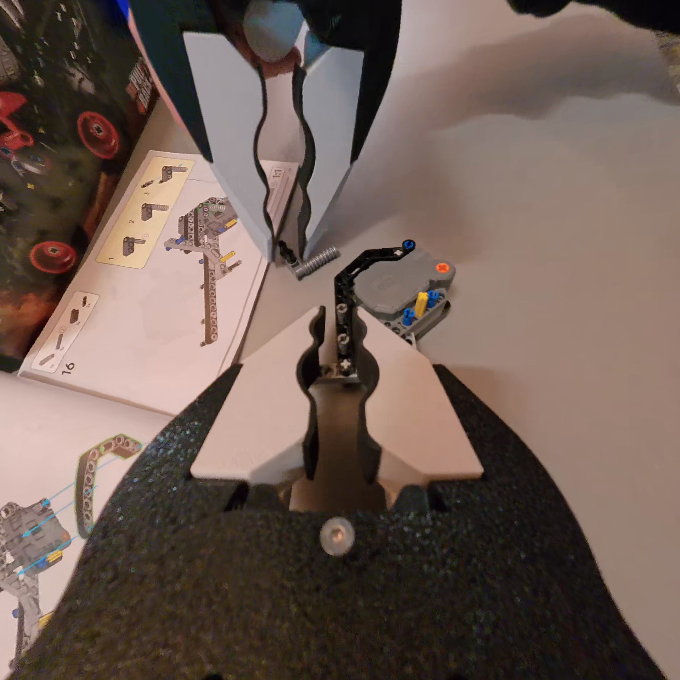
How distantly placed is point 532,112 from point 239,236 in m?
0.248

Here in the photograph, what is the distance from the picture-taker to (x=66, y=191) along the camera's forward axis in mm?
187

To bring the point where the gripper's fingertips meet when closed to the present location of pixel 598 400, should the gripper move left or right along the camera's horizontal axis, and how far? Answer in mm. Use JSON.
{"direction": "right", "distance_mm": 136}

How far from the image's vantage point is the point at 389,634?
40 mm

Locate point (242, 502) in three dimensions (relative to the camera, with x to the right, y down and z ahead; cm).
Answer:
(-2.1, 3.5, 6.2)

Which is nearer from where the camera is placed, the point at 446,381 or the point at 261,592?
the point at 261,592

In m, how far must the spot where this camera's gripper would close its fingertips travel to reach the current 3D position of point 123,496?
0.114

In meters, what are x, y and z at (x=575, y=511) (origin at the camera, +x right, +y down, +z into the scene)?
(0.111, 0.081, 0.134)

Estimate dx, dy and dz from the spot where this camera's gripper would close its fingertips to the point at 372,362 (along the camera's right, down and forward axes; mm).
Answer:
(11, 22, -53)

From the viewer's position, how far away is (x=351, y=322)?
145 mm

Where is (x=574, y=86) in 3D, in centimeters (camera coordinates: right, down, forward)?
(19.0, -20.6, 23.2)

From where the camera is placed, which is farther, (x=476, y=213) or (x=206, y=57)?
(x=476, y=213)

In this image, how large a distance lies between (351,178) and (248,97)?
0.110 meters

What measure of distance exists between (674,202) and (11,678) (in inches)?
13.22

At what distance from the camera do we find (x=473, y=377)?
0.520 feet

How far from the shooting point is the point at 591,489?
13.7 centimetres

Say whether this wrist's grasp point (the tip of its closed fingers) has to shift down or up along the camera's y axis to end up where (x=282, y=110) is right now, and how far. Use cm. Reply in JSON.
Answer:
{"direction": "up", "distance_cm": 18.0}

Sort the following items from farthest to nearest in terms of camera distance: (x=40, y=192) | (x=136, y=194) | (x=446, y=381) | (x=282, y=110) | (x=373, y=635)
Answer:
1. (x=282, y=110)
2. (x=136, y=194)
3. (x=40, y=192)
4. (x=446, y=381)
5. (x=373, y=635)

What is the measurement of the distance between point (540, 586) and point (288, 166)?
0.254 metres

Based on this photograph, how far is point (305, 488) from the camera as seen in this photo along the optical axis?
14.5 centimetres

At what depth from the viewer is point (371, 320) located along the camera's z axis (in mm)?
120

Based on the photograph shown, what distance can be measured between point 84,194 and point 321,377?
21.6 centimetres

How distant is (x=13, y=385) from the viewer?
147 mm

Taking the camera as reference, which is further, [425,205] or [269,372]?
[425,205]

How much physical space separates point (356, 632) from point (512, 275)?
192mm

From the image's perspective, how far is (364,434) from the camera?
7.9cm

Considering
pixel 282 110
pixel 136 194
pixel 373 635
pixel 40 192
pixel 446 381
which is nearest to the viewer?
pixel 373 635
